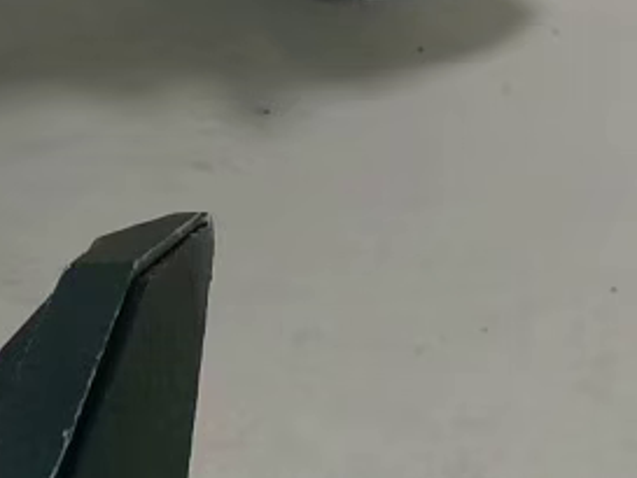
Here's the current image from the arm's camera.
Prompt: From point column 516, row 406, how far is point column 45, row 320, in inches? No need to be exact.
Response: Around 6 in, point to point.

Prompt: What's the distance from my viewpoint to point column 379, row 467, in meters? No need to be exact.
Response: 0.19 m from the camera.

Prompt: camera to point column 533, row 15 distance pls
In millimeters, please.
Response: I'd say 311 mm.

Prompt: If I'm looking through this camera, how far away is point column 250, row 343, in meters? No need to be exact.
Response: 0.21 m or so.

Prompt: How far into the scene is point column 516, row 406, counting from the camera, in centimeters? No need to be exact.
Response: It's roughly 21 cm from the lens.

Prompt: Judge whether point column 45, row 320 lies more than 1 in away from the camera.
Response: yes

